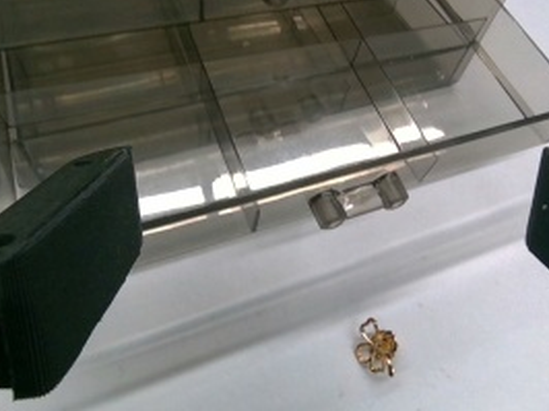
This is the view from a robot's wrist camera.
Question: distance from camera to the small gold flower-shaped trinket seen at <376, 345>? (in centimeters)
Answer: 17.1 cm

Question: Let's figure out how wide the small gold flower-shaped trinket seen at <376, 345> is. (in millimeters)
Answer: 15 mm

